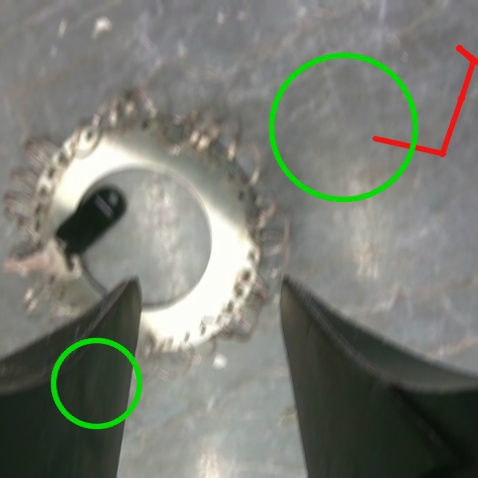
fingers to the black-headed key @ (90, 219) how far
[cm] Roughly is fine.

13

